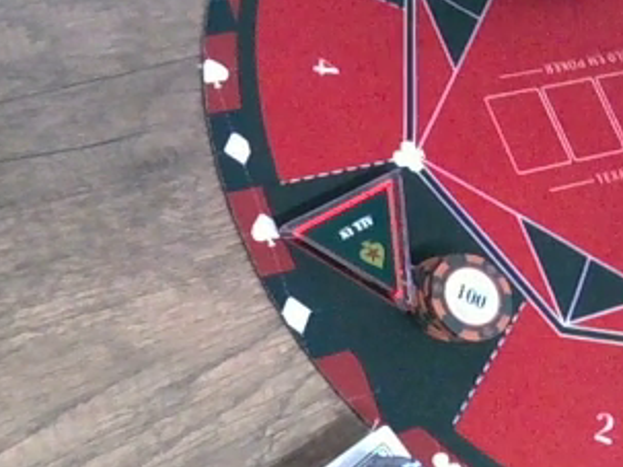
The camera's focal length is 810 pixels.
which is nearer, the spot at (216, 116) or the spot at (144, 400)
the spot at (144, 400)
In this picture, how far from the camera is the spot at (116, 159)? No need to be exact.
roughly 14 inches
depth from camera for the spot at (500, 309)
No need to be exact.
roughly 15 inches
Compared with the spot at (126, 393), is the spot at (338, 114) closer to the camera?
no
How much distance separates the camera from the spot at (418, 344)? No need to be exact.
roughly 15 inches
Could you work out the distance between the spot at (338, 114) and the spot at (418, 344)? No need to be exact.
roughly 5 inches
